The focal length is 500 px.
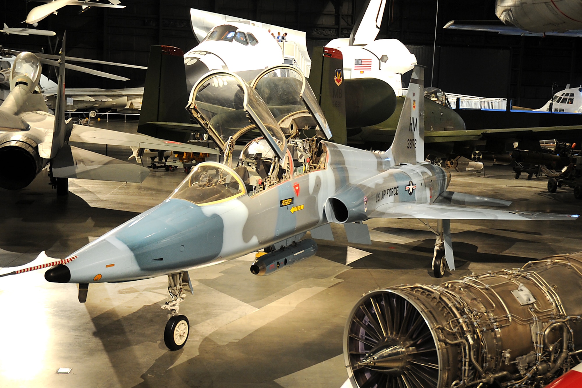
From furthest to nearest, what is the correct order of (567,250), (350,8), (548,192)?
(350,8), (548,192), (567,250)

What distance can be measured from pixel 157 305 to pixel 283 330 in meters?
1.57

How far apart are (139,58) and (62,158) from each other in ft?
93.4

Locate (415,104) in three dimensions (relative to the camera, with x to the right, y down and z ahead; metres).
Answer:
(2.17, -1.56, 8.73)

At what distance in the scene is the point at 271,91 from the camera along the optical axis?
655 cm

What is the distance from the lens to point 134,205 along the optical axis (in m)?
11.1

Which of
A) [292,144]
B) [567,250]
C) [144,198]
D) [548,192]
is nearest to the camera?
[292,144]

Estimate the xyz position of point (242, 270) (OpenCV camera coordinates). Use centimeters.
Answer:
(-69, 110, 716)

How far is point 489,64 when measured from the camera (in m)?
34.4

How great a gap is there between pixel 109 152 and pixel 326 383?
19142 mm

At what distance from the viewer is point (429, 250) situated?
870 cm

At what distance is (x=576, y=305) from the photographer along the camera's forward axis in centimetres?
276

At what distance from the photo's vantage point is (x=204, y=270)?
708 centimetres

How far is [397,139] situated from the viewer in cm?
845

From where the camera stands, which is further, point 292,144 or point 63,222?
point 63,222

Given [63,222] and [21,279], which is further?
[63,222]

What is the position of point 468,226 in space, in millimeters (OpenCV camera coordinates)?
(3804, 690, 10680)

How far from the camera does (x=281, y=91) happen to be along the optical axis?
651cm

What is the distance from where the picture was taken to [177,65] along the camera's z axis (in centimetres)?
1141

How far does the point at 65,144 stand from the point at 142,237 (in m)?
7.74

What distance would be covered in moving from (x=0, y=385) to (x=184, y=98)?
856 centimetres

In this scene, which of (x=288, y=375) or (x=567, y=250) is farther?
(x=567, y=250)

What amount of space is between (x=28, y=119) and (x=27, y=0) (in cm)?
2062
